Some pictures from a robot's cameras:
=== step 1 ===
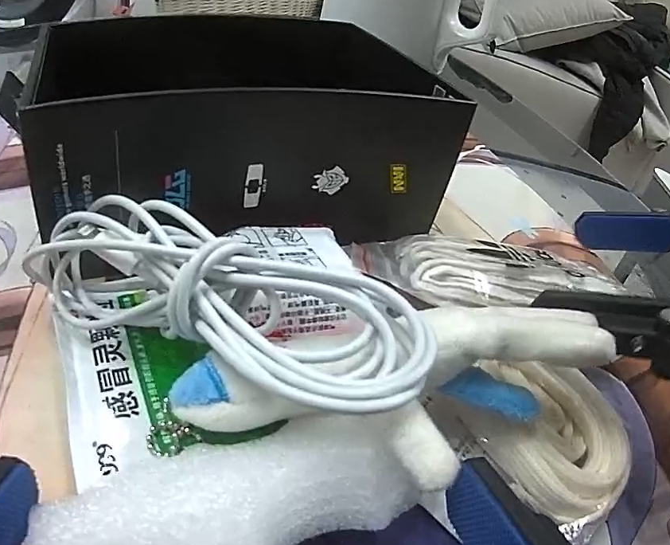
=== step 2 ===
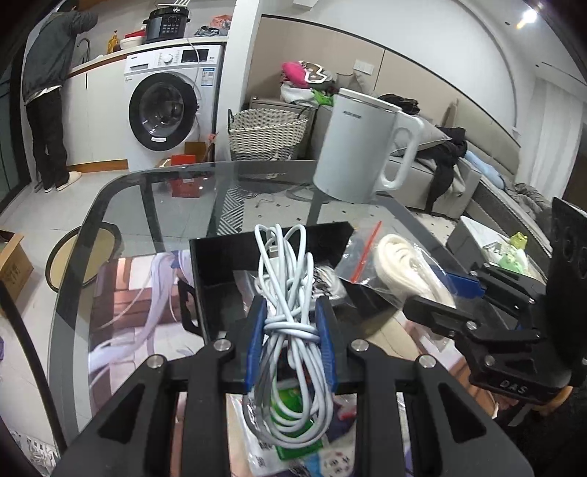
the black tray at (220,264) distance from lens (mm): 223
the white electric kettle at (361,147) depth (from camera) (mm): 385
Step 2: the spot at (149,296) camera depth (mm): 213
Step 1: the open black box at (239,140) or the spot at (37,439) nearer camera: spot at (37,439)
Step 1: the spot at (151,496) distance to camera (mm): 88
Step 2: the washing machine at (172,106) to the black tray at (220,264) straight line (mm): 1309
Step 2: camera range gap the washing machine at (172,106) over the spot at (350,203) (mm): 551
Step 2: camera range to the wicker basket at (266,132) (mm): 989
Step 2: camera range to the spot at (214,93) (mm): 1008
